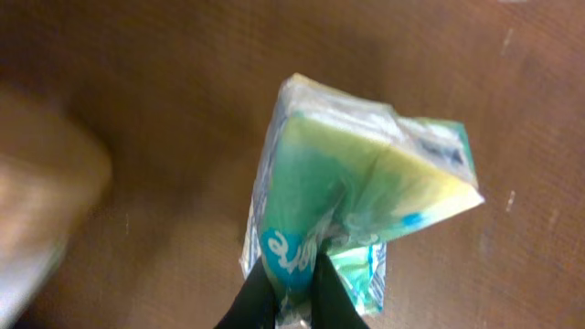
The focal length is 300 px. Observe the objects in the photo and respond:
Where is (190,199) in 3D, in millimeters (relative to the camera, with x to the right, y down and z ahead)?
(-38, 14, 114)

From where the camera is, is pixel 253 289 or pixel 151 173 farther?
pixel 151 173

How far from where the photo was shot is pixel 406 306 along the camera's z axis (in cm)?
11.9

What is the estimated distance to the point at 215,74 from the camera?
0.362 feet

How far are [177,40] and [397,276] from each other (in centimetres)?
12.4

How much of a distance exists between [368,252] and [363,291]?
0.62 inches

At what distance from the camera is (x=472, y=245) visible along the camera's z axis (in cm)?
11.8

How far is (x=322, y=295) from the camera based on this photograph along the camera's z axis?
6.8cm

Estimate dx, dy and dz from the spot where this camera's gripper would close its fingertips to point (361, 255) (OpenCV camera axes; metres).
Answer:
(0.026, -0.002, 0.013)

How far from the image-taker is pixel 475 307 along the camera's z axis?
0.394 ft

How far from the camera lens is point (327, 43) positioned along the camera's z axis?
110 millimetres

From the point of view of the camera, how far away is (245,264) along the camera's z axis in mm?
115

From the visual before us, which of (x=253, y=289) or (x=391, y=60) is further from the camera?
(x=391, y=60)

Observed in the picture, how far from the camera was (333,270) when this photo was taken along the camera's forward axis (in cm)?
8.2

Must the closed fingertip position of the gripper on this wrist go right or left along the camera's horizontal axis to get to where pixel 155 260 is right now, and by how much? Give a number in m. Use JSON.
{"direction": "left", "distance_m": 0.052}

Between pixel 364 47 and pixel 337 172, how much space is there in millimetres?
57

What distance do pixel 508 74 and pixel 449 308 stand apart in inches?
3.76

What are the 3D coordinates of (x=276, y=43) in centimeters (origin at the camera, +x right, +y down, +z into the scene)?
(-0.5, -4.5, 11.0)

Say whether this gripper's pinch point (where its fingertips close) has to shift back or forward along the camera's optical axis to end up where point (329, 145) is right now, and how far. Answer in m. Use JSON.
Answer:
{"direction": "back", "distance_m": 0.017}

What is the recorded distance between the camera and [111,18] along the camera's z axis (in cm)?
10.8

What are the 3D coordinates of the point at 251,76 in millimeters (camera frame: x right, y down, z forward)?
(-14, -33, 111)

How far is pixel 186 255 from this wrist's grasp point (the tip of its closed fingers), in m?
0.04

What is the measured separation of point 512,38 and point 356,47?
6.0cm

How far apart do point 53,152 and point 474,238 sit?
6.57 inches

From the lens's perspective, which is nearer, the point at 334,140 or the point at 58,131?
the point at 334,140
